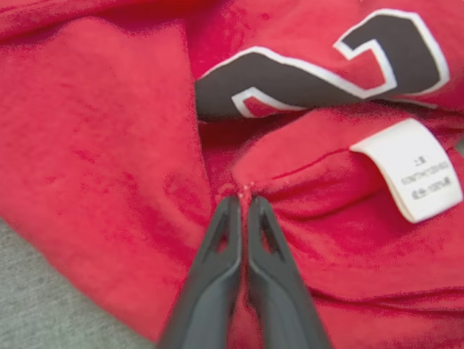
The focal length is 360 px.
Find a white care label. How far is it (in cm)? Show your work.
Pixel: (404, 150)
Edges: (382, 130), (445, 209)
Size in the image = sqrt((445 - 382)^2 + (209 - 130)^2) = 101 px
True size ≈ 3.0 cm
Depth = focal length * true size / size in the image = 360 * 3.0 / 101 = 10.7 cm
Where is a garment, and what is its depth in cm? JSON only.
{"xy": [322, 39], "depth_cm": 12.0}
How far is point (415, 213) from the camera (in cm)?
10.3
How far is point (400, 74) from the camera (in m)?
0.105
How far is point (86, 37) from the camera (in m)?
0.115
